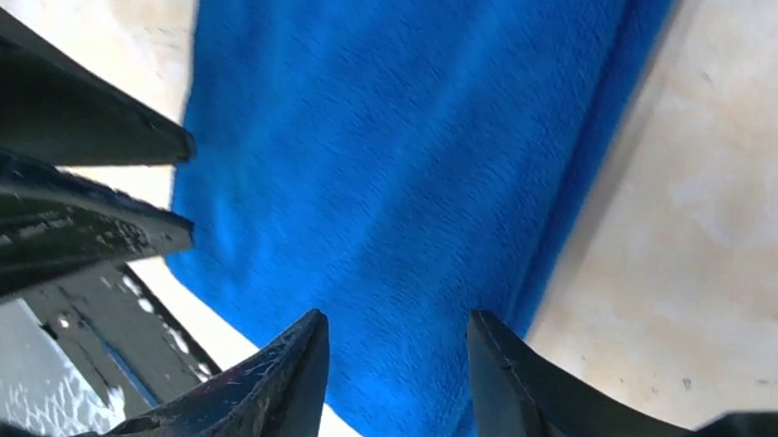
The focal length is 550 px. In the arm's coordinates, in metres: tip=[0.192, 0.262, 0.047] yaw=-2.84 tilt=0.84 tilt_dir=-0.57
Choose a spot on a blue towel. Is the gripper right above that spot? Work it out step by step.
Blue towel: at (416, 71)
Where the gripper would land: (442, 298)
Gap right in the picture: about -0.011 m
Gap up in the picture: about 0.065 m
Picture right, in the arm's axes = (cos(yaw), sin(yaw)) = (cos(-2.84), sin(-2.84)) = (-0.955, -0.297)
Picture up, in the arm's axes = (-sin(yaw), cos(yaw)) = (0.297, -0.955)
Move = gap right * picture right + gap up * picture up = -0.011 * (-0.955, -0.297) + 0.065 * (0.297, -0.955) = (0.030, -0.059) m
Target = tip + move = (0.192, 0.262) + (0.030, -0.059) = (0.222, 0.203) m
Length of the move = sqrt(0.030^2 + (-0.059)^2) = 0.066 m
Lined up (within 0.02 m)? 0.066 >= 0.02, so no
